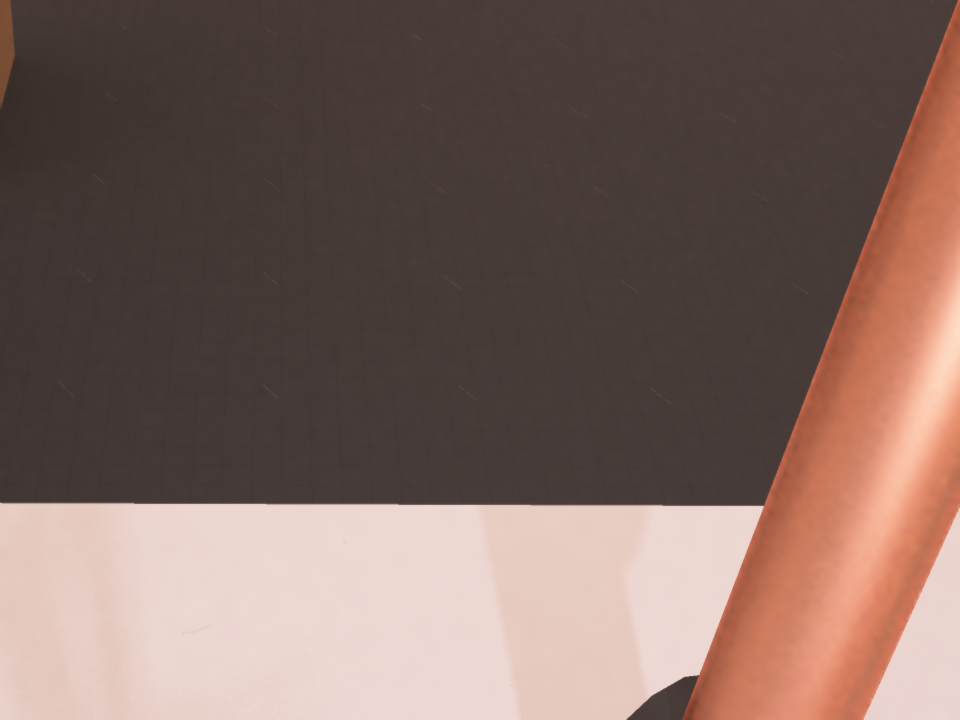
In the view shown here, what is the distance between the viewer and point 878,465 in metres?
0.41

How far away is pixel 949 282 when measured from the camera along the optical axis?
1.269 feet

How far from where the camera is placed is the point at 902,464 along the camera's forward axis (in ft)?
1.34

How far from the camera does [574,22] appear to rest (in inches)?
114.51

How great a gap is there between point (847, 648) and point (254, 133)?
7.079ft

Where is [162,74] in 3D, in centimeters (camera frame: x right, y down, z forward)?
(-48.4, -43.5, 263.3)

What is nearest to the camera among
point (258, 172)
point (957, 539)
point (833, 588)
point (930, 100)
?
point (930, 100)

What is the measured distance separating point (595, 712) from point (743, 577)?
0.27 m

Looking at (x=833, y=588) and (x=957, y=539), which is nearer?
(x=833, y=588)

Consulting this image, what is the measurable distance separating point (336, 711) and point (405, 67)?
6.944ft

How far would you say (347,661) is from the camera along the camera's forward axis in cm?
71.7

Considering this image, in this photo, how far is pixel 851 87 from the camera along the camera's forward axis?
2807 mm

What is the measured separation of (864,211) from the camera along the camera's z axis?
2492 millimetres

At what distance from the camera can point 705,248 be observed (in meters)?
2.37

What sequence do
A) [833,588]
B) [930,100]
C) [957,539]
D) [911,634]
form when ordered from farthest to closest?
[957,539], [911,634], [833,588], [930,100]

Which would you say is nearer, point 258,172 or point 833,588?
point 833,588

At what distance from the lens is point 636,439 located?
79.65 inches

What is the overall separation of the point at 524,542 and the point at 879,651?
35.3 cm

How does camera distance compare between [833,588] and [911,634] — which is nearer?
[833,588]

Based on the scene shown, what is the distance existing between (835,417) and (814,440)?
0.034 ft

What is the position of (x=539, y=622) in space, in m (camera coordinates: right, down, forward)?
(0.026, 0.113, 0.745)

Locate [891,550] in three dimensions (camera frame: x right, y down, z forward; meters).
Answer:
(0.101, 0.047, 0.422)

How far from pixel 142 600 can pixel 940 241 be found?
1.465ft
